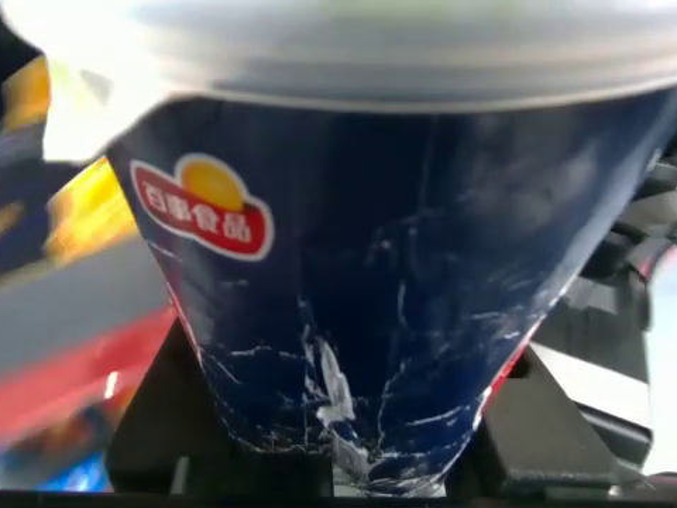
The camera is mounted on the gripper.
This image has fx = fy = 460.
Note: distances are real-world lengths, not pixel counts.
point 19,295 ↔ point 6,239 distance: 4.3 centimeters
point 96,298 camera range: 33.4 centimeters
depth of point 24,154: 29.2 centimeters
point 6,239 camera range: 31.8 centimeters
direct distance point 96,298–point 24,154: 11.1 centimeters
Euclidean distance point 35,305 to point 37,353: 4.0 centimeters
